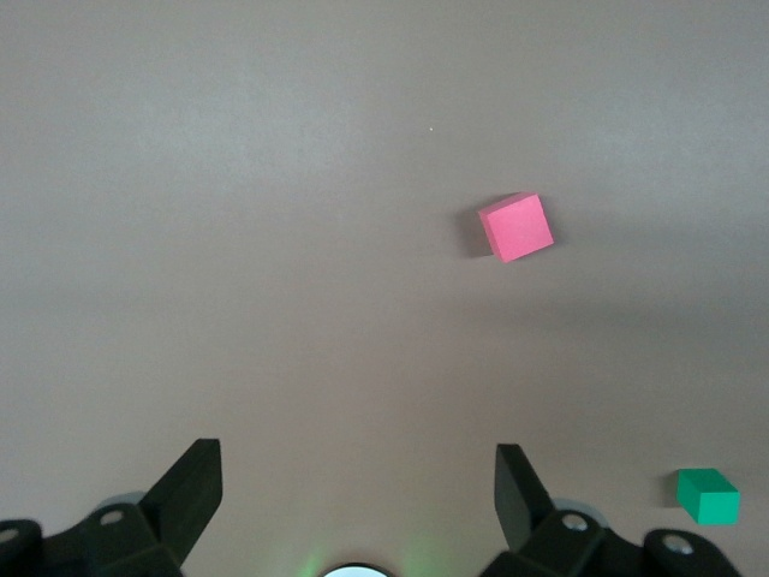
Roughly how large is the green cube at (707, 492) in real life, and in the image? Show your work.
Real span: about 7.0 cm
Opposite edges: (707, 469), (707, 524)
Span in pixels = 524 - 469 = 55 px
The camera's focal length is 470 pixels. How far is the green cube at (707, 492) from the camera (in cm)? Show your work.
Depth = focal length * real span / span in pixels = 470 * 7.0 / 55 = 59.8 cm
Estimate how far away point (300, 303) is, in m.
0.61
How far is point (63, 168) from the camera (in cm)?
57.4
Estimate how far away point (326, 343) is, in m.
0.62
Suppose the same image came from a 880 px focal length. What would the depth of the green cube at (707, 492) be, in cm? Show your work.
Depth = focal length * real span / span in pixels = 880 * 7.0 / 55 = 112.0 cm
